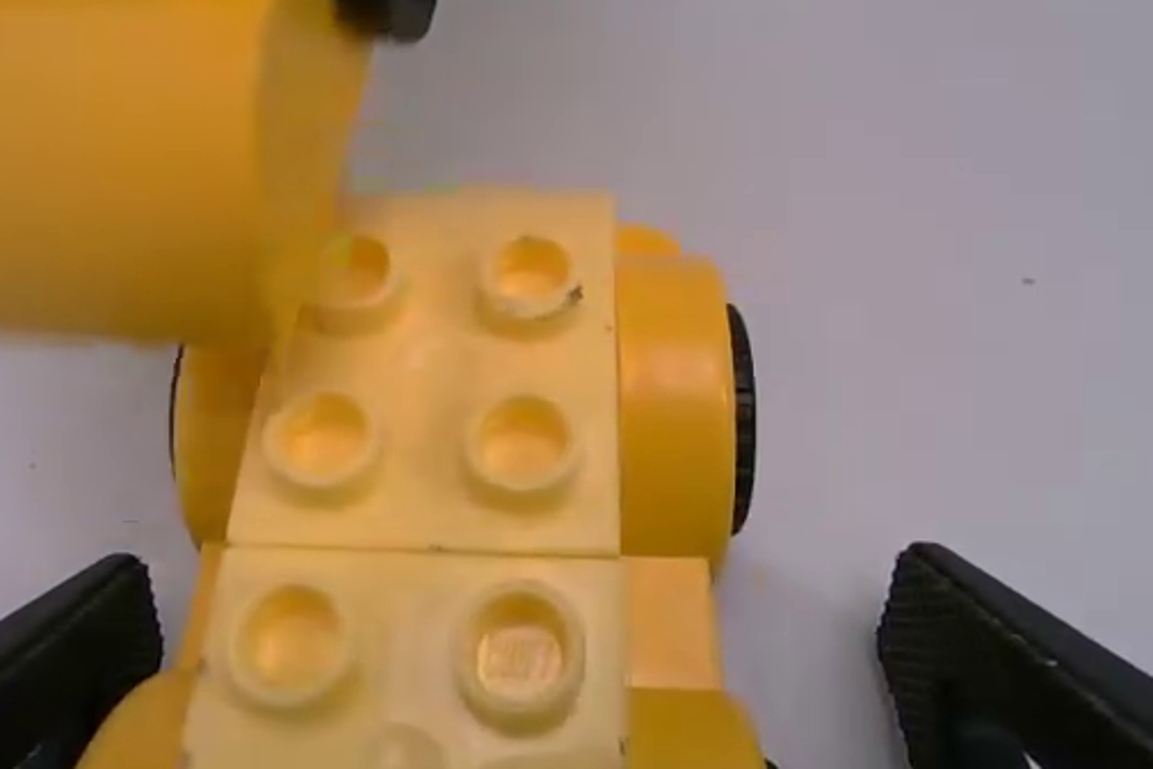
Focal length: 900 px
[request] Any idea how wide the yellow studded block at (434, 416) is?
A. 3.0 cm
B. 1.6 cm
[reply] A
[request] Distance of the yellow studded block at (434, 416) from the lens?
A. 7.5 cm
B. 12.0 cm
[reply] A
